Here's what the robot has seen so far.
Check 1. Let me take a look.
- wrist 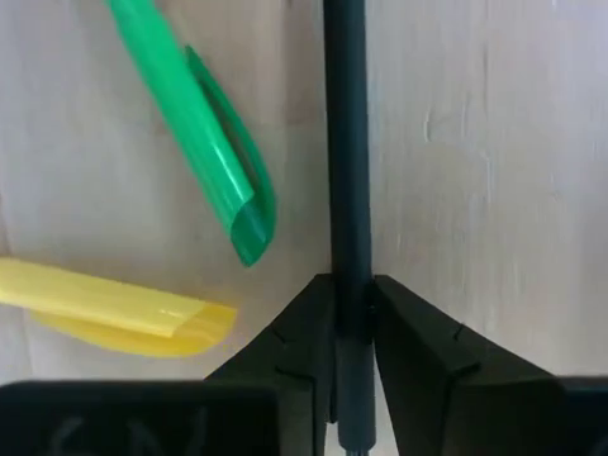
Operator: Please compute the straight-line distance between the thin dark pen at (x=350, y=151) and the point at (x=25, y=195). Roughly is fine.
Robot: around 8 cm
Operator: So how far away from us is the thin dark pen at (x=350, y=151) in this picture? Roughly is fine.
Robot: around 10 cm
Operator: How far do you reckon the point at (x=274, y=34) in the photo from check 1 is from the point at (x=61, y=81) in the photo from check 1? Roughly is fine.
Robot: around 5 cm
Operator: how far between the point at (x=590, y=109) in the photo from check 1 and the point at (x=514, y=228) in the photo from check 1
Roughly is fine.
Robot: around 3 cm
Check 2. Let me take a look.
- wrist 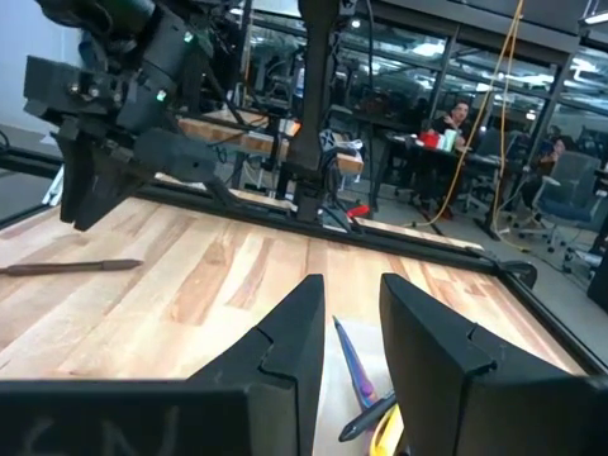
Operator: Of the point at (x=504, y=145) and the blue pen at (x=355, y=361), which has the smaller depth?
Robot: the blue pen at (x=355, y=361)
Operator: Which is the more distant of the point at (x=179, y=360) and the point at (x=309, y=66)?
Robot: the point at (x=309, y=66)
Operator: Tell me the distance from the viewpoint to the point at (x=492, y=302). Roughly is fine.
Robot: around 62 cm
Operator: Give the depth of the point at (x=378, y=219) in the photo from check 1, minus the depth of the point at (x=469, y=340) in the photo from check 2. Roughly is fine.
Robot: 3 cm
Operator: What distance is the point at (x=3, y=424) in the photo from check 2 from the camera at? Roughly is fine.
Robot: around 4 cm
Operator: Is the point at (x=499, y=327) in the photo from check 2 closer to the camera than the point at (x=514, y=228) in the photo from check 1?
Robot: nope
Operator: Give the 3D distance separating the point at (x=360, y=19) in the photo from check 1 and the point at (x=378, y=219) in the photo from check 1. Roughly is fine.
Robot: around 5 cm
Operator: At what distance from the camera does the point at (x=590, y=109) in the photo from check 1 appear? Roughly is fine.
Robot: around 10 cm
